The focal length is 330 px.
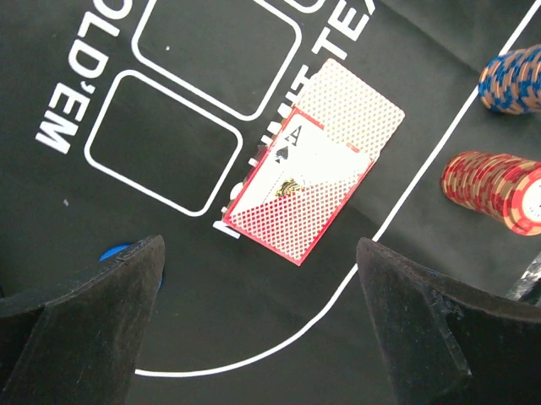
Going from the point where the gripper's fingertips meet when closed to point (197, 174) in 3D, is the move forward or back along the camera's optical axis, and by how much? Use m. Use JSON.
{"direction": "forward", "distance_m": 0.087}

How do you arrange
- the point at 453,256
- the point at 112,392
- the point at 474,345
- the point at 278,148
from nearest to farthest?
the point at 474,345
the point at 112,392
the point at 278,148
the point at 453,256

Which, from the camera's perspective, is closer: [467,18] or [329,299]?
[467,18]

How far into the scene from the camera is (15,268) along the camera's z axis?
248 mm

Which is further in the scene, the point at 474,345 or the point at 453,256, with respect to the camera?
the point at 453,256

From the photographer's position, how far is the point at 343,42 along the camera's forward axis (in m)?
0.22

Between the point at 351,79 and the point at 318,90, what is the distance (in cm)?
2.2

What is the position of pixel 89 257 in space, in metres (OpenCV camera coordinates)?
(-0.133, 0.040, 0.249)

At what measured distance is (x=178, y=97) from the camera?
0.22 metres

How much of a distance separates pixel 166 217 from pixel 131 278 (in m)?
0.13

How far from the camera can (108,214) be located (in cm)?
24.1

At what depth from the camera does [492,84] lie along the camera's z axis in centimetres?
22.0

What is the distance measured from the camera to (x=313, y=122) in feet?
0.69

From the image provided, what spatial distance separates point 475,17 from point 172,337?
32.5cm

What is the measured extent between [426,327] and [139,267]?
0.10 metres

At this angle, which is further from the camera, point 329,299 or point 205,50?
point 329,299

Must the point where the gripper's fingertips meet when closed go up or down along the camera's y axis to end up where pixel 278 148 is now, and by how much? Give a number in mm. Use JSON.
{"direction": "up", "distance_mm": 55}

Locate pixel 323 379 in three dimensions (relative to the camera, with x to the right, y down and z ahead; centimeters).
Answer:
(5.3, 15.5, 29.3)

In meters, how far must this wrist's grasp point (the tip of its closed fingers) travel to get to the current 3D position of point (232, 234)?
0.10

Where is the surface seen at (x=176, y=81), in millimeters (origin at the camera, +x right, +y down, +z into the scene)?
(-59, -82, 219)

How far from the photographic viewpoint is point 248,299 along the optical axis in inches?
10.49

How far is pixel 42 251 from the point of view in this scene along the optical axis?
0.25 m

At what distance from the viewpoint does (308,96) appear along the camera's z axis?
20.9 centimetres

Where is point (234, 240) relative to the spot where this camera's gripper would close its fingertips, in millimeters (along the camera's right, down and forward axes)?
(-21, 8, 103)

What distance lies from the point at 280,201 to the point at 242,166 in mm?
39

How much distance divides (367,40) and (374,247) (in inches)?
6.18

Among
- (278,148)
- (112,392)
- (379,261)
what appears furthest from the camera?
(278,148)
